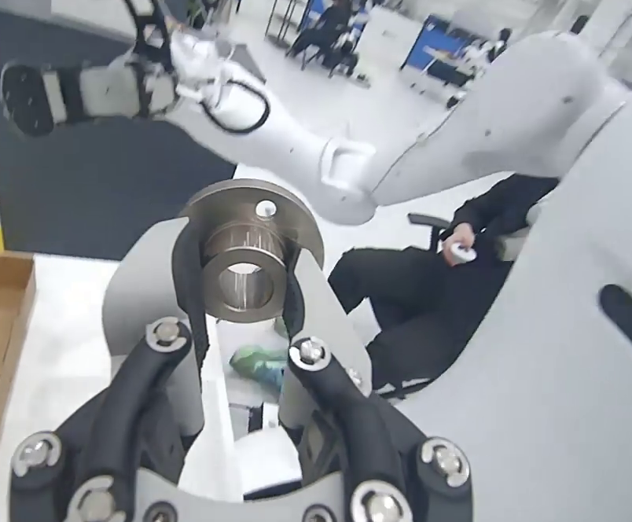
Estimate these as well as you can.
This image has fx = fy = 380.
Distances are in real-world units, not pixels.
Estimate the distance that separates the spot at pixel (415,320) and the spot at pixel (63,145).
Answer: approximately 119 centimeters
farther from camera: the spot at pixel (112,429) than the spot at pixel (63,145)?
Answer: no
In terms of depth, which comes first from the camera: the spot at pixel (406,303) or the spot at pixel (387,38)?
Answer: the spot at pixel (406,303)
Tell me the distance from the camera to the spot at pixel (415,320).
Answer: approximately 123 centimeters
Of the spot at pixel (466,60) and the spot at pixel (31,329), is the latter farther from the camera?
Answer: no
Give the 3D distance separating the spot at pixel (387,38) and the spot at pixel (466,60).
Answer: approximately 138 centimeters
